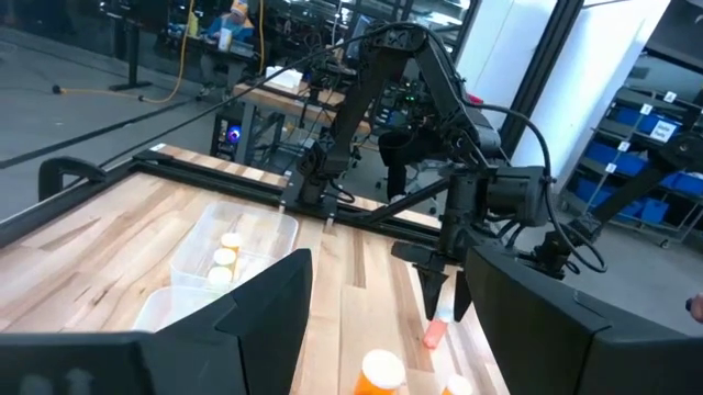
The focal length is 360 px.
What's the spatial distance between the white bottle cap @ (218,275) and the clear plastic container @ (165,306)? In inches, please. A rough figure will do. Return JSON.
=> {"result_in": 3}
